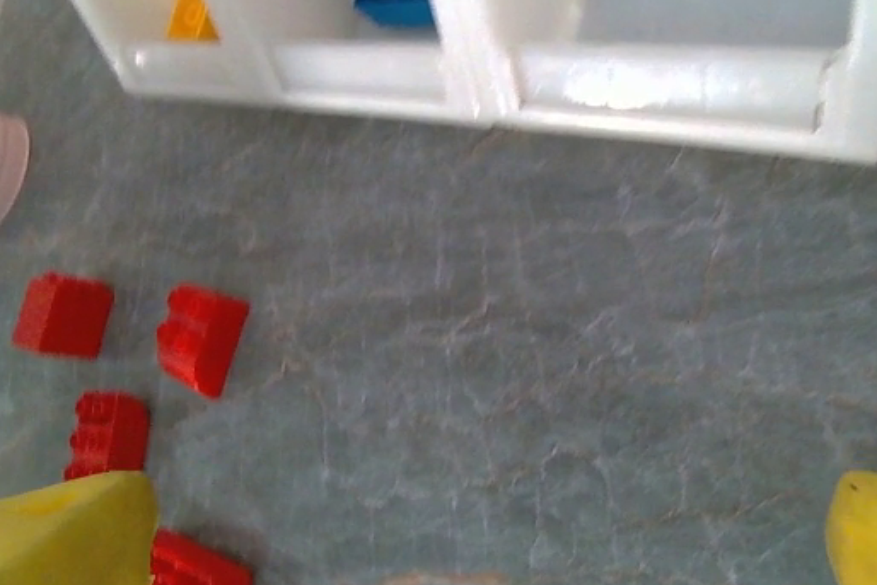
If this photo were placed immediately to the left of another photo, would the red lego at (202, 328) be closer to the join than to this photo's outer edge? no
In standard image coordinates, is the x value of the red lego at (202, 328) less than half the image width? yes
